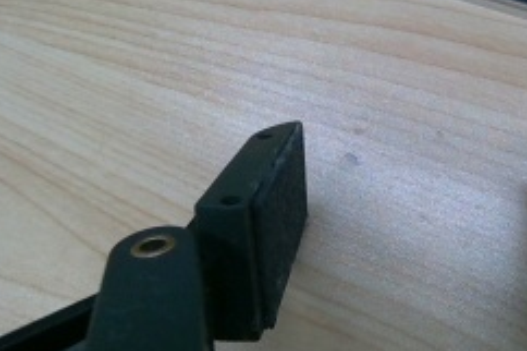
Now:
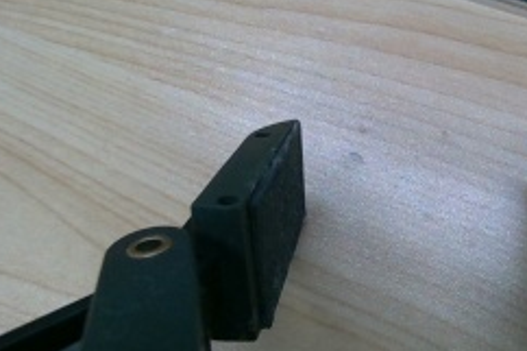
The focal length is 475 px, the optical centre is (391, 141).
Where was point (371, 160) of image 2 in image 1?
[365, 160]
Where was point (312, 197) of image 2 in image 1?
[310, 198]
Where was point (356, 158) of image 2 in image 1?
[351, 158]
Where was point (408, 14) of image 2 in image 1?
[403, 15]
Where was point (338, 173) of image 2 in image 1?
[334, 174]
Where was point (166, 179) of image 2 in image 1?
[162, 182]
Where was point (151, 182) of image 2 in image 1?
[147, 184]
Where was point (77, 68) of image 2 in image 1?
[73, 72]
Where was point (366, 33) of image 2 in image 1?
[361, 34]
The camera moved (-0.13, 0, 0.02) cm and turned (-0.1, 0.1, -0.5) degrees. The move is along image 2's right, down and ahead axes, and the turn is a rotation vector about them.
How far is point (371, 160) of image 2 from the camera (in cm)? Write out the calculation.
Same point in image 1: (365, 160)
Lens distortion: small
Corrected for the turn = (365, 160) rotated by (0.1, -0.1, 0.5) degrees = (364, 159)
Shift in x = 364 − 371 = -7 px, too small to triangulate
Depth by eye ≈ 11.3 cm
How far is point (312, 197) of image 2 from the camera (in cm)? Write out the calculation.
Same point in image 1: (310, 198)
Lens distortion: small
Corrected for the turn = (310, 198) rotated by (0.1, -0.1, 0.5) degrees = (309, 196)
Shift in x = 309 − 312 = -3 px, too small to triangulate
Depth by eye ≈ 10.8 cm
